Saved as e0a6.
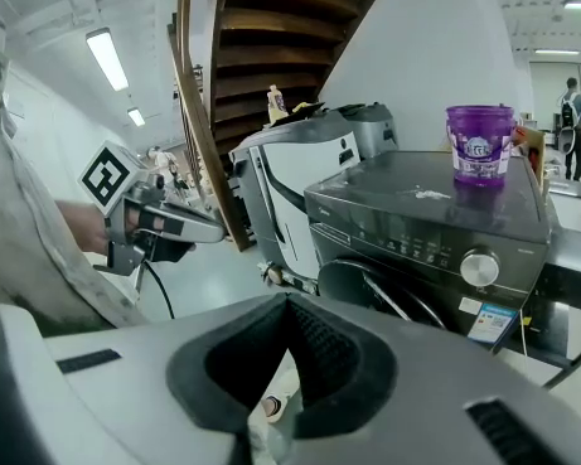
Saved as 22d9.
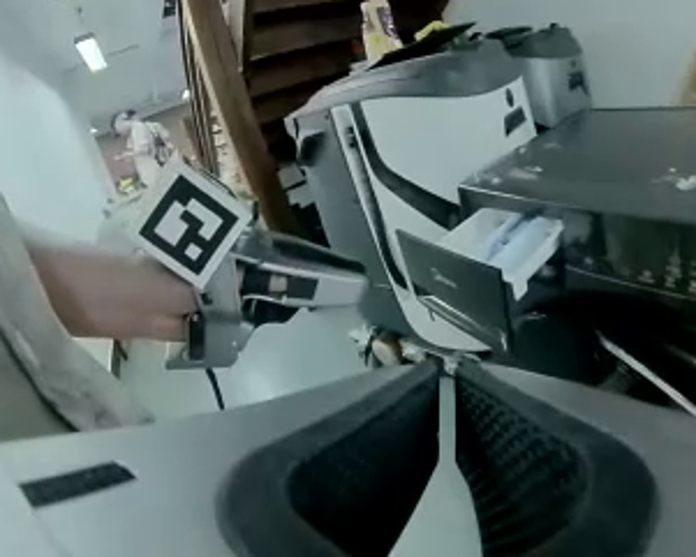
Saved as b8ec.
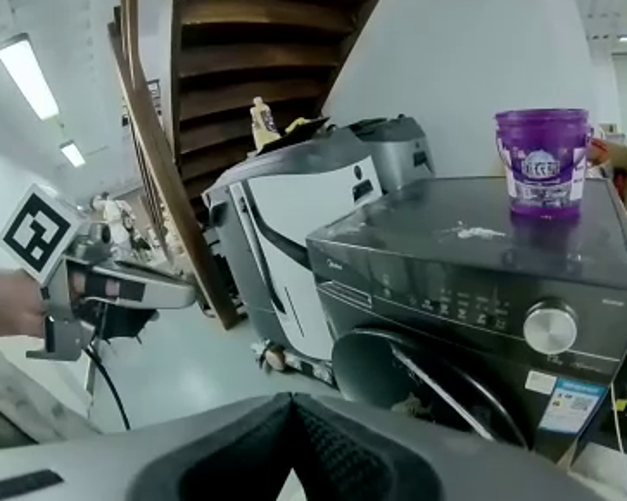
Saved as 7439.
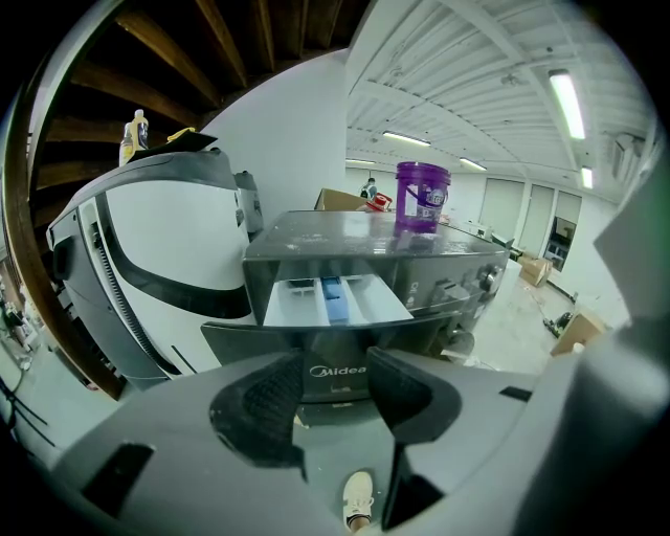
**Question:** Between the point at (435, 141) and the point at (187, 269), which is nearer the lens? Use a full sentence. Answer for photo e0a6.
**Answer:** Comparing how far the point at (187, 269) and the point at (435, 141) are from the camera, the nearer is the point at (435, 141).

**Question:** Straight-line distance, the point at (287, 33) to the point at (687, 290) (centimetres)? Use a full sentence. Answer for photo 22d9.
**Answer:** The direct distance between the point at (287, 33) and the point at (687, 290) works out to 196 centimeters.

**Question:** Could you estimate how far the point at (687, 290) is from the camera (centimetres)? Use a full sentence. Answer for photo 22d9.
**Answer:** The point at (687, 290) appears at a camera distance of 29 centimeters.

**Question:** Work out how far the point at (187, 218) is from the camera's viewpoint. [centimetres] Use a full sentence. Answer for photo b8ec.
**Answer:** The z-distance from the camera to the point at (187, 218) is 179 centimeters.

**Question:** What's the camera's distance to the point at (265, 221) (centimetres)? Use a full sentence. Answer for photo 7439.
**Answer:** Measured from the camera, the point at (265, 221) is 141 centimeters away.

